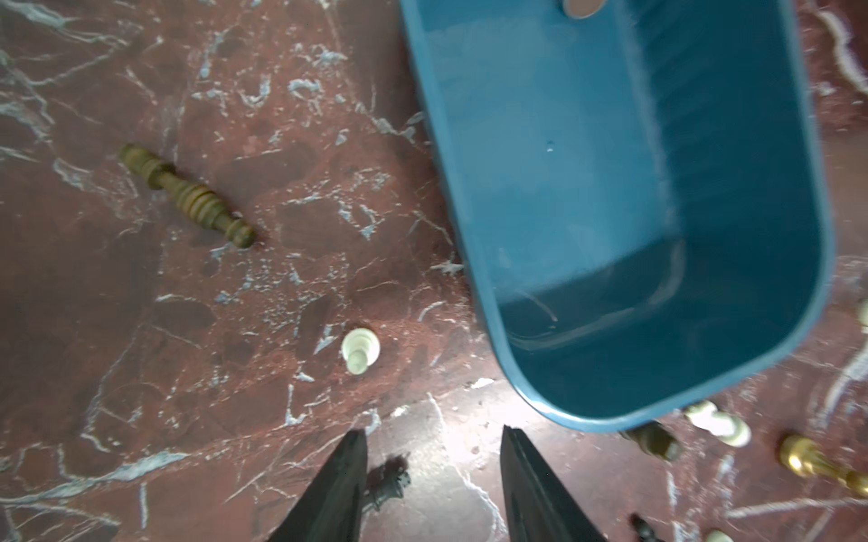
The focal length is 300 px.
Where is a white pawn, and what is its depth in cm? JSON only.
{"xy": [359, 349], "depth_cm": 15.9}
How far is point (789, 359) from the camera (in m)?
0.216
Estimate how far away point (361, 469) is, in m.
0.090
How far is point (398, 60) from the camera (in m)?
0.170
